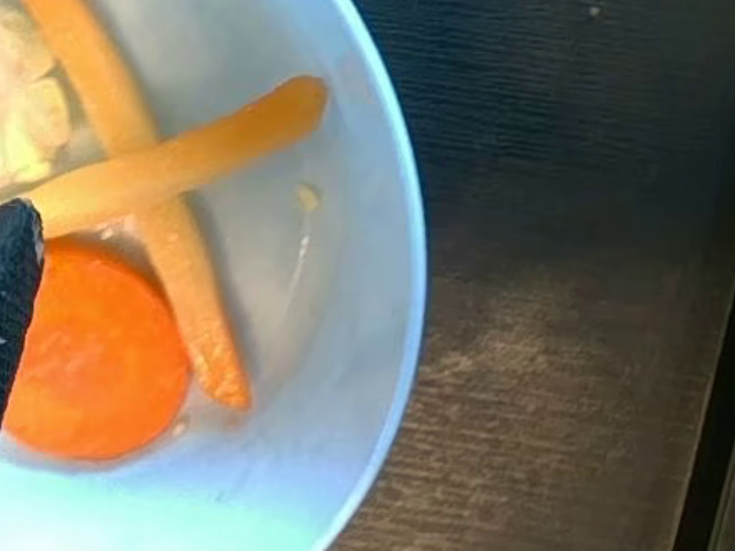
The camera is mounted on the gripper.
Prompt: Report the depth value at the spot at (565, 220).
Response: Around 17.2 cm.

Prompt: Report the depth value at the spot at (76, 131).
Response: Around 16.8 cm.

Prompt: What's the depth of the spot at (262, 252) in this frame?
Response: Around 17.1 cm.

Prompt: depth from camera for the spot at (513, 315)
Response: Around 17.6 cm.

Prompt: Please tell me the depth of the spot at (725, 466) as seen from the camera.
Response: Around 17.5 cm.

